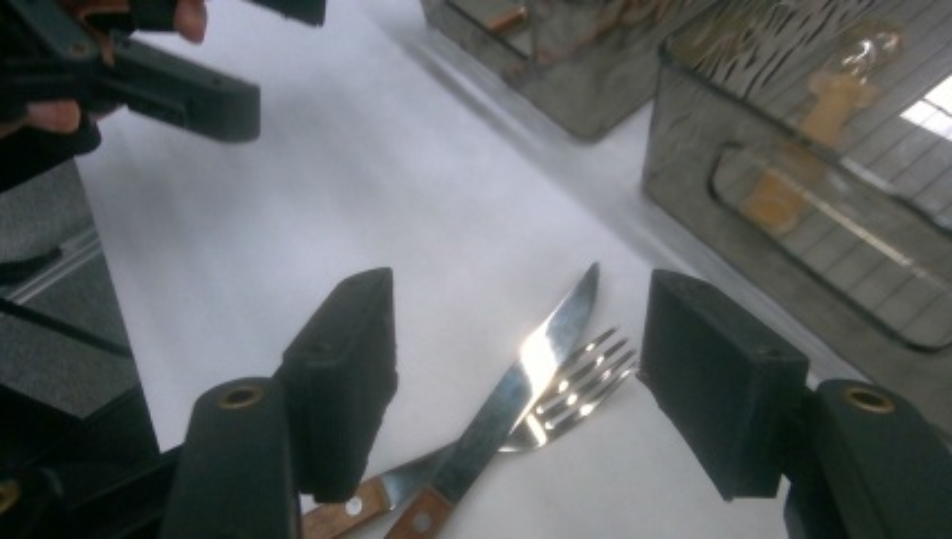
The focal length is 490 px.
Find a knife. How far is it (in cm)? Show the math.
Location: (551, 342)
Edges: (489, 398), (520, 420)
Apparent size = sqrt((520 - 489)**2 + (420 - 398)**2) = 38 px
Actual size ~ 1.4 cm
Distance = focal length * actual size / apparent size = 490 * 1.4 / 38 = 18.1 cm
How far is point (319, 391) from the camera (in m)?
0.066
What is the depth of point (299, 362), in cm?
6.6
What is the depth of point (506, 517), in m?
0.173
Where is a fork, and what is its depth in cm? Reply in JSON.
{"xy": [600, 364], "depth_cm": 19.1}
